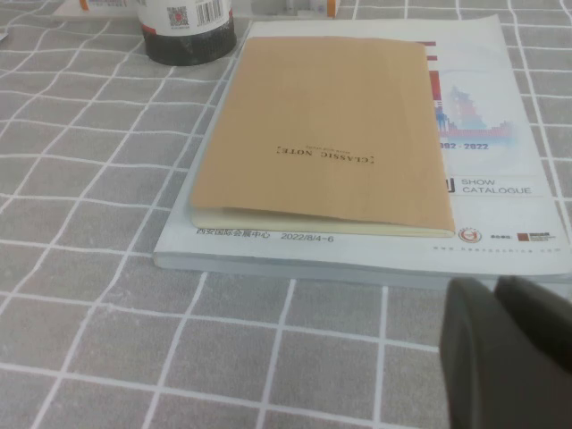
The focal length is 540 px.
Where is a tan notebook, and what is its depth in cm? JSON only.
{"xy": [324, 140], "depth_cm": 33.4}
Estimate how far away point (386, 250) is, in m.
0.281
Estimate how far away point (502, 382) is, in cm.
6.6
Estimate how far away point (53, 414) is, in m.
0.239
